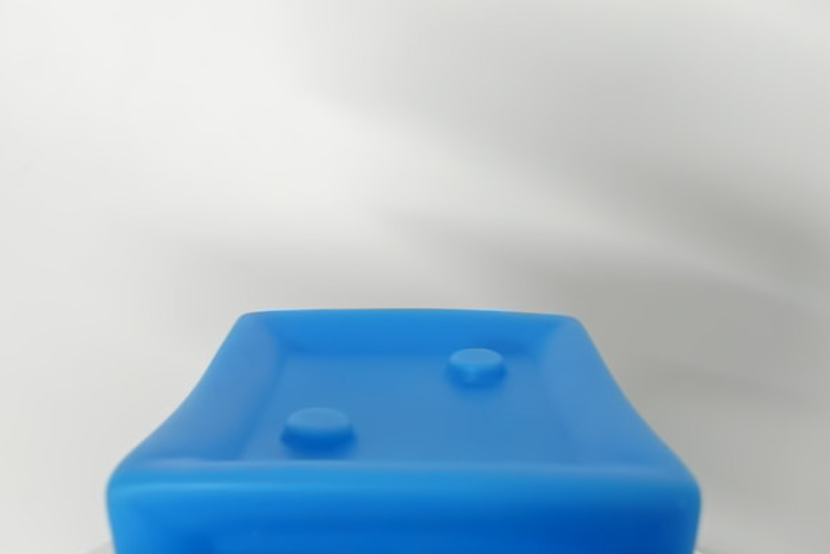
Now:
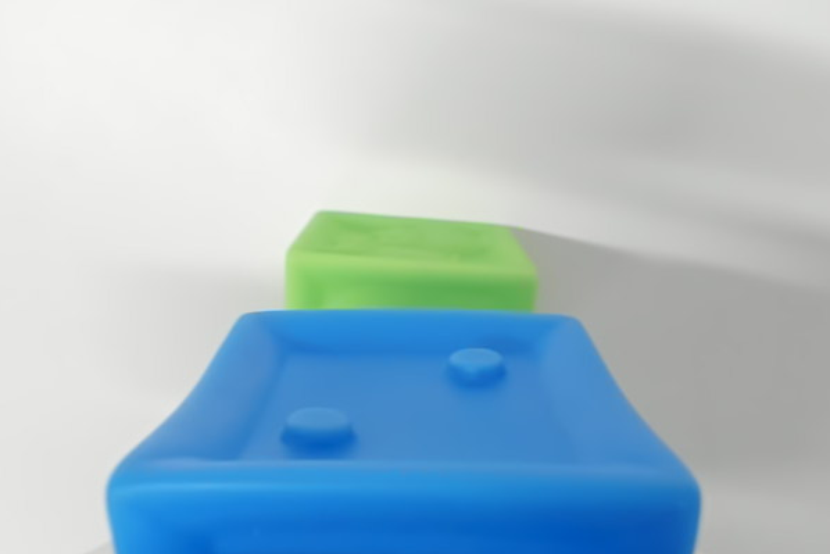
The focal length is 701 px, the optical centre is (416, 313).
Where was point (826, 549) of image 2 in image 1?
out of view
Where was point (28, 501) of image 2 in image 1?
out of view
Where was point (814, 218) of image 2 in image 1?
out of view
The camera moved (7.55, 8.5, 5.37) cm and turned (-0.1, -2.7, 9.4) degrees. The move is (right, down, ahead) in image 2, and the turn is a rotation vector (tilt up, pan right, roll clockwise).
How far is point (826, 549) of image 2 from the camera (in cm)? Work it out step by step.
Match in image 1: out of view, so can't triangulate
Depth by eye ≈ 21.7 cm
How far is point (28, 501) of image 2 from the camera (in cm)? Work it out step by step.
Match in image 1: out of view, so can't triangulate
Depth by eye ≈ 21.4 cm
